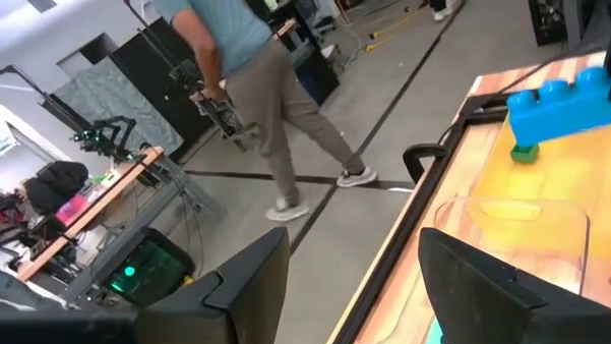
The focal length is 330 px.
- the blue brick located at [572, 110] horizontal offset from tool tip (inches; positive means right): +10
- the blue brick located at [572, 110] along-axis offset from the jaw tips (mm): 254
